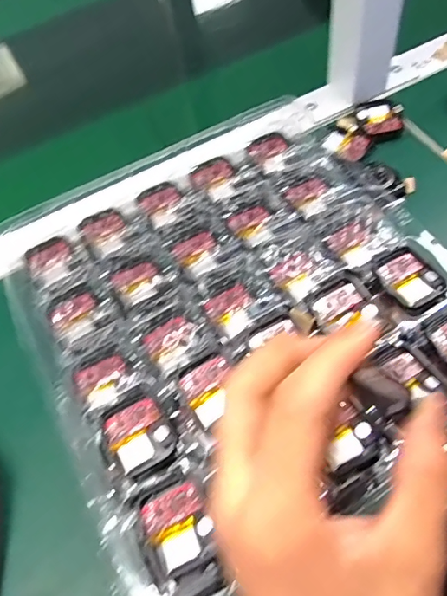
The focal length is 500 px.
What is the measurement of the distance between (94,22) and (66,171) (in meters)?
0.335

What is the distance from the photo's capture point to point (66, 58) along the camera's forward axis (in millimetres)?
923

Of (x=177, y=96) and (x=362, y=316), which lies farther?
(x=177, y=96)

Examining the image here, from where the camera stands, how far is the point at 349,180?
14.99 inches

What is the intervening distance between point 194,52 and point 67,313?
674 millimetres

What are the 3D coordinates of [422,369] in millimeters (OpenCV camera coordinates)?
(119, 42, 299)

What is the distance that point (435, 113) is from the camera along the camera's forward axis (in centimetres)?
44.5

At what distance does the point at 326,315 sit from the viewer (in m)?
0.316

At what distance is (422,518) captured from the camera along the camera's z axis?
0.589 ft

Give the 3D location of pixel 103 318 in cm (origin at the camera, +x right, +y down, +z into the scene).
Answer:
(-8.0, 1.3, 34.3)

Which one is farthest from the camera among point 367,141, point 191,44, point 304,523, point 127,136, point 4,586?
point 127,136

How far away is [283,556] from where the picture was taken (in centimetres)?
16.8

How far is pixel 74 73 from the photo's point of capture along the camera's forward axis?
3.103 ft

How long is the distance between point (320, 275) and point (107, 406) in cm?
16.2

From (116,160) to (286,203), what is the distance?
781 millimetres

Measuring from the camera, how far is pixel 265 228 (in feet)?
1.231

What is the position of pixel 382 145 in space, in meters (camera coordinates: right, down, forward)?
(0.140, -0.134, 0.432)

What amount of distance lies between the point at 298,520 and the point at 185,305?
194 millimetres

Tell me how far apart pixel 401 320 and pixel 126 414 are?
0.180m

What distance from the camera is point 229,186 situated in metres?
0.401

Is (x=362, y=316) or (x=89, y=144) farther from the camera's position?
(x=89, y=144)

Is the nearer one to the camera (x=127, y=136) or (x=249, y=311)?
(x=249, y=311)

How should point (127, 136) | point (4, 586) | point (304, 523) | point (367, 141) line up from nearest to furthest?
1. point (304, 523)
2. point (4, 586)
3. point (367, 141)
4. point (127, 136)
